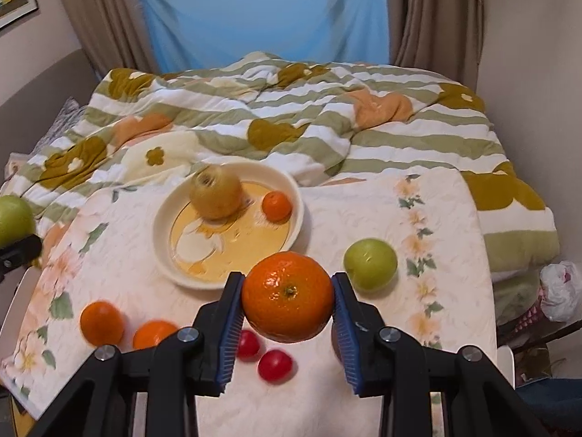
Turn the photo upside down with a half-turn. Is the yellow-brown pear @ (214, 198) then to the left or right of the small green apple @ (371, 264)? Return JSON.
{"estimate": "right"}

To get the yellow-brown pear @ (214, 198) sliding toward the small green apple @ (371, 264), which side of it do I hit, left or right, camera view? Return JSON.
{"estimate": "left"}

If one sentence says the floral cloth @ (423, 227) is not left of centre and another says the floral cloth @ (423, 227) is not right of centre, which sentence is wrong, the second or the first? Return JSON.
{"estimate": "the second"}

